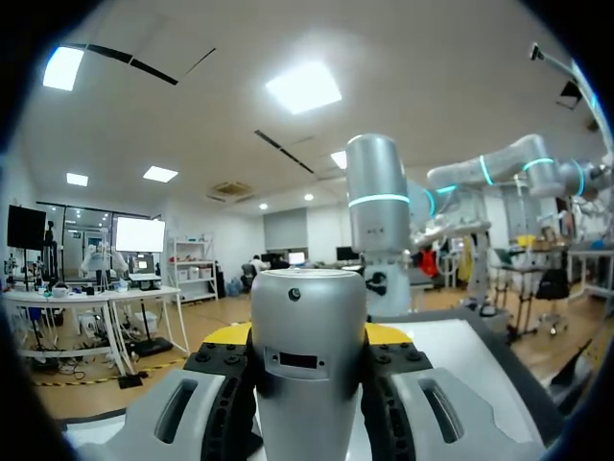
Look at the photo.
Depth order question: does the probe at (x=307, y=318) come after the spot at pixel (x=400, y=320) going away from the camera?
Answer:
No
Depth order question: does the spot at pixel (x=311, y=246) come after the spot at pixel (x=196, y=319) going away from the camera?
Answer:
Yes
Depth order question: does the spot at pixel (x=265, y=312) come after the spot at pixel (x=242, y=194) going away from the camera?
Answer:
No
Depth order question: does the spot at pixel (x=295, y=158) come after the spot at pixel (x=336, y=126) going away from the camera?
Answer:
Yes
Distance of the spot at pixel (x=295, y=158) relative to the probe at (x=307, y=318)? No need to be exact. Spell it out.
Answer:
Three hundred forty-three centimetres
